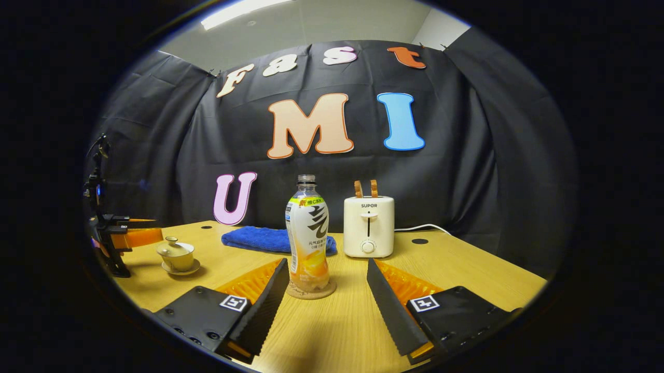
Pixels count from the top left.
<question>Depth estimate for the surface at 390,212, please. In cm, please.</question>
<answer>approx. 36.1 cm</answer>
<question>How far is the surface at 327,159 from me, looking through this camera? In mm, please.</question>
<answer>approx. 671 mm</answer>
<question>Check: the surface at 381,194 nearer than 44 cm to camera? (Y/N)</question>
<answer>N</answer>
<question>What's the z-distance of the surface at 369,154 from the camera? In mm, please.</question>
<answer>approx. 621 mm</answer>
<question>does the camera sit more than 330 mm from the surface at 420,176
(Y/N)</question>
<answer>Y</answer>
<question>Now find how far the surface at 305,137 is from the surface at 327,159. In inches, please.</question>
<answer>approx. 6.2 in</answer>
